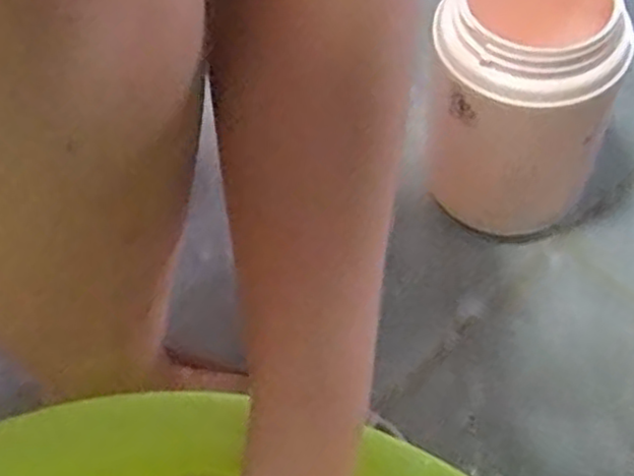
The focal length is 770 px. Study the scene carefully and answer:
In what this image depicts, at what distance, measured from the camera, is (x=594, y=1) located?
0.462m

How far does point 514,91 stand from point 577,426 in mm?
230

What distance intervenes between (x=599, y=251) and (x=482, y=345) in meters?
0.124

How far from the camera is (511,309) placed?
0.550m

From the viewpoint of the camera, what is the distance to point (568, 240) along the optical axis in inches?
22.59

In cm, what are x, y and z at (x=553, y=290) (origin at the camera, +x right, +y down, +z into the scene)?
(17.4, 3.8, 55.3)

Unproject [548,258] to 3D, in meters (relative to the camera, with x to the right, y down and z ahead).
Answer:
(0.173, 0.016, 0.563)

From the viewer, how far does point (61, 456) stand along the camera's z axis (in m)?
0.354

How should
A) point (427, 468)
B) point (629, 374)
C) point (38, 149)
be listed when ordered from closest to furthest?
point (38, 149), point (427, 468), point (629, 374)

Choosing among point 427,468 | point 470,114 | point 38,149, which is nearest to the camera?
point 38,149

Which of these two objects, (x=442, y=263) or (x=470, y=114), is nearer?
(x=470, y=114)

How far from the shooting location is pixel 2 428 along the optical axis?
350 millimetres

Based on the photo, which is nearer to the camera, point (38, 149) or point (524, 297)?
point (38, 149)

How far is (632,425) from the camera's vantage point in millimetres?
501

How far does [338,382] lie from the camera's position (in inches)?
11.04

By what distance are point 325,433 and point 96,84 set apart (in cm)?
15.2

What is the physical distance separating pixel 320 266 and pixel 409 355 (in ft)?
0.938

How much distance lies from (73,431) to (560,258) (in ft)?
1.199

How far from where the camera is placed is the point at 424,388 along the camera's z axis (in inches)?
21.18

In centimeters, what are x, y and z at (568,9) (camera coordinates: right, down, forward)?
(16.0, -14.5, 47.7)

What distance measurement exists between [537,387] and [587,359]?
0.042 meters

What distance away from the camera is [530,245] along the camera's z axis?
571 millimetres

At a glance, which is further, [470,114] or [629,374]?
[629,374]
